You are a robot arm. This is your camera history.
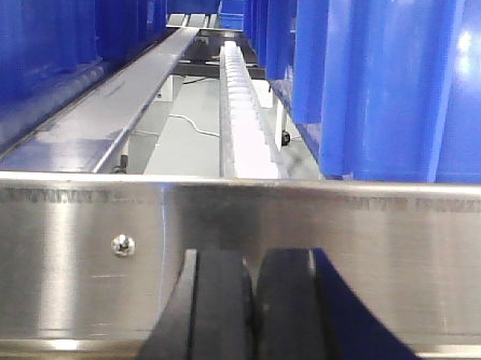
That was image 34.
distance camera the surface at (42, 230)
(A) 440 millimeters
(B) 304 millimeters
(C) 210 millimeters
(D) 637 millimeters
C
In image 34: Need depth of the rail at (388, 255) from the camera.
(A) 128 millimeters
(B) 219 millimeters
B
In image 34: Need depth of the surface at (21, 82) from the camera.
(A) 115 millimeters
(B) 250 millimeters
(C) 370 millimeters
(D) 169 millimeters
C
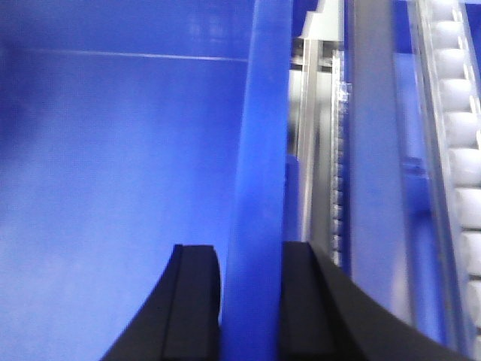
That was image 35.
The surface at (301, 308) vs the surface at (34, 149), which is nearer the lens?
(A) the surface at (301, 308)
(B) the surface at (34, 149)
A
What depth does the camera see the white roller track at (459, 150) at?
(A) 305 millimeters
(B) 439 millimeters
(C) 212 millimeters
A
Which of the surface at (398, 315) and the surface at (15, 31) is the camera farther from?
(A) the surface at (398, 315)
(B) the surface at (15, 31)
B
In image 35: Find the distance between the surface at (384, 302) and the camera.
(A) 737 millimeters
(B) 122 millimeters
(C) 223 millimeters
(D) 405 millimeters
C
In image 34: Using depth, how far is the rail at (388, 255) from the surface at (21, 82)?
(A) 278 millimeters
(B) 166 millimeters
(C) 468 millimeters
A
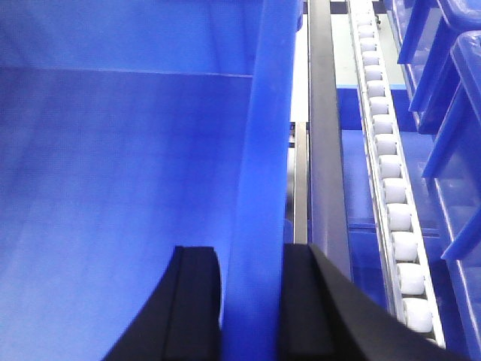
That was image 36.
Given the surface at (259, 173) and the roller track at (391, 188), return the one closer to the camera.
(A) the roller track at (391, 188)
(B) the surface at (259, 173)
B
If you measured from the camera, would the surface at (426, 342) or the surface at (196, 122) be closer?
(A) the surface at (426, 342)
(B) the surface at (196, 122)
A
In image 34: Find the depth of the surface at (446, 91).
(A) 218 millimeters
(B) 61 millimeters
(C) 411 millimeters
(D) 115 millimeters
A
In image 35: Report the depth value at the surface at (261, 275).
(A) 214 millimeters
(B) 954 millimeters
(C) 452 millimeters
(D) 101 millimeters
D
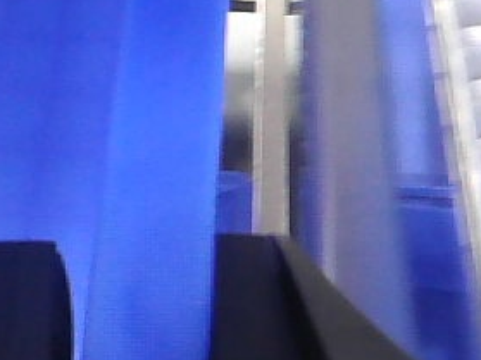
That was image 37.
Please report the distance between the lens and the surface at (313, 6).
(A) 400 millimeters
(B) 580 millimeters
A
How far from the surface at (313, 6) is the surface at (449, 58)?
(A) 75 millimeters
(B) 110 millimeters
B
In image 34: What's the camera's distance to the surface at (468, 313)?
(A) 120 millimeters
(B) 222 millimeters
B
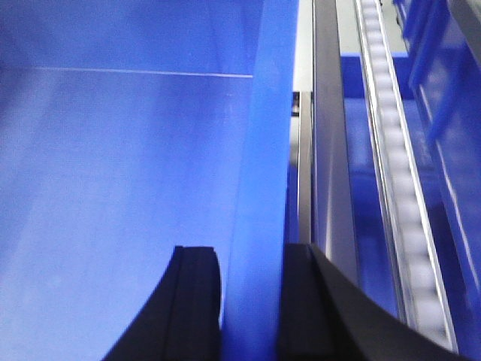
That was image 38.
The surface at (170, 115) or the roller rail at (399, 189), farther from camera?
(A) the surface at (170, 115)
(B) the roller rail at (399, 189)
B
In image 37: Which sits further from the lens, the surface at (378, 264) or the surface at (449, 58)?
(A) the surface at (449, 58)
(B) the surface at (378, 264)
A
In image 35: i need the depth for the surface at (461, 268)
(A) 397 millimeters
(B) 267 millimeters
B
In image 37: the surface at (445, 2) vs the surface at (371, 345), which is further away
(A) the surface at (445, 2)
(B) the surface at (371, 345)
A
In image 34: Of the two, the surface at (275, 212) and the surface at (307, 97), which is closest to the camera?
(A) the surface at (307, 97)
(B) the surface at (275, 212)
B
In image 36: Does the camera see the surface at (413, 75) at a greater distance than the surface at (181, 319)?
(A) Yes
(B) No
A
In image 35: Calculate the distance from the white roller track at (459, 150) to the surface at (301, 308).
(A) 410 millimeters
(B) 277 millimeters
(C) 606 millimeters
B
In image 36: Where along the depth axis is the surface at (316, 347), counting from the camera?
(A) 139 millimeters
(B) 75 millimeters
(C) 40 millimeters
B
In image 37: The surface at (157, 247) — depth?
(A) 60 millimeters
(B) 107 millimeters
B
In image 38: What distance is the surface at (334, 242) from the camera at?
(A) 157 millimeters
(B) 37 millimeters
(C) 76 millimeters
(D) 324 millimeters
D
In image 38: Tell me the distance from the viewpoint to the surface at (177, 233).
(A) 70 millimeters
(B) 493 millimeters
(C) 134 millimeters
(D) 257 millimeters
D
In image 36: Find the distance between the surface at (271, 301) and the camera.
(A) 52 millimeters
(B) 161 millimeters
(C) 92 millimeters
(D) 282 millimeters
C
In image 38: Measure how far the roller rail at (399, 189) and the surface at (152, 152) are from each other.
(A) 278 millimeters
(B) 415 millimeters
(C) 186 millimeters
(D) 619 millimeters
A
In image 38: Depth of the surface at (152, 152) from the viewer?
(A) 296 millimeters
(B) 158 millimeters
A
